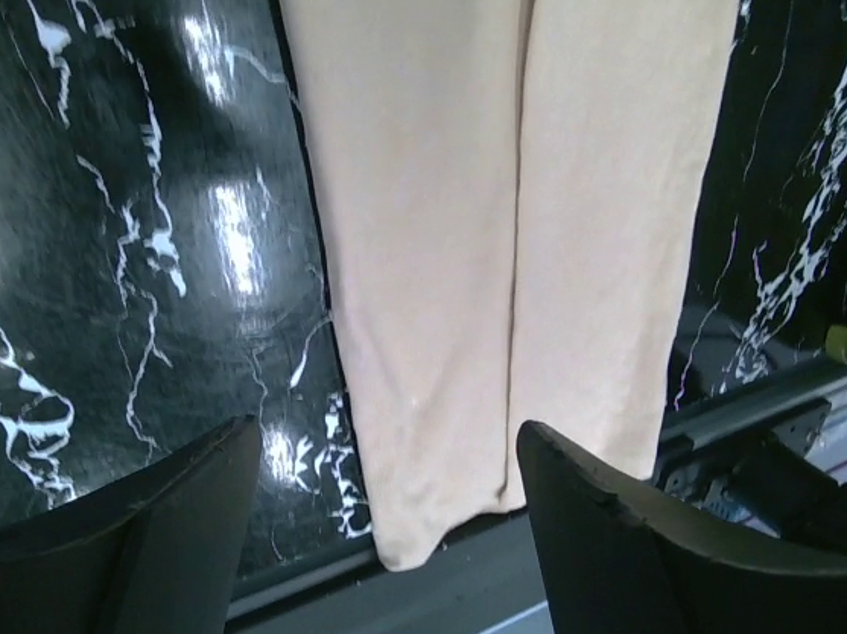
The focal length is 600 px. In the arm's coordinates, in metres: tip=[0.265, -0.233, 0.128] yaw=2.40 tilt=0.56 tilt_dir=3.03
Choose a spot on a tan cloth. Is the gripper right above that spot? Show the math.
Tan cloth: pixel (409, 69)
Spot straight below the gripper: (260, 265)
Error right in the picture ≈ 0.060 m
Error up in the picture ≈ 0.071 m
Picture right, in the arm's axes = (cos(yaw), sin(yaw)) = (cos(2.40), sin(2.40)) = (-0.737, 0.675)
Picture up, in the arm's axes = (-sin(yaw), cos(yaw)) = (-0.675, -0.737)
Move = error right × picture right + error up × picture up = 0.060 × (-0.737, 0.675) + 0.071 × (-0.675, -0.737) = (-0.092, -0.012) m
Target = tip + move = (0.265, -0.233) + (-0.092, -0.012) = (0.173, -0.245) m
Distance to move = √((-0.092)² + (-0.012)²) = 0.093 m
Lined up (within 0.02 m)? 0.093 ≥ 0.02, so no
